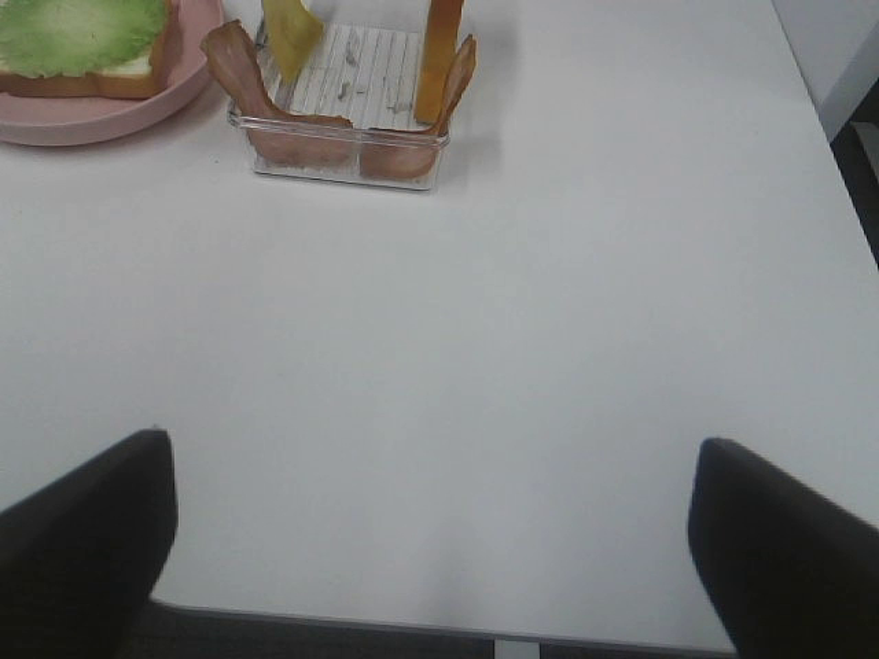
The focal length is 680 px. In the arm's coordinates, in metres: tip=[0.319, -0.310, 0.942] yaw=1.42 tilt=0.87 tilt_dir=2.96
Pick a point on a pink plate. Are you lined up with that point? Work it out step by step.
Pink plate: pixel (41, 122)
Where the gripper would land if lowered straight down: (413, 604)
Error right in the picture ~ -0.225 m
Error up in the picture ~ 0.267 m
Picture right, in the arm's axes = (cos(yaw), sin(yaw)) = (cos(1.42), sin(1.42)) = (0.150, 0.989)
Picture up, in the arm's axes = (-sin(yaw), cos(yaw)) = (-0.989, 0.150)
Move = error right * picture right + error up * picture up = -0.225 * (0.150, 0.989) + 0.267 * (-0.989, 0.150) = (-0.298, -0.182) m
Goal = tip + move = (0.319, -0.310) + (-0.298, -0.182) = (0.021, -0.492) m
Distance to move = sqrt((-0.298)**2 + (-0.182)**2) = 0.349 m
Lined up (within 0.02 m)? 0.349 >= 0.02, so no
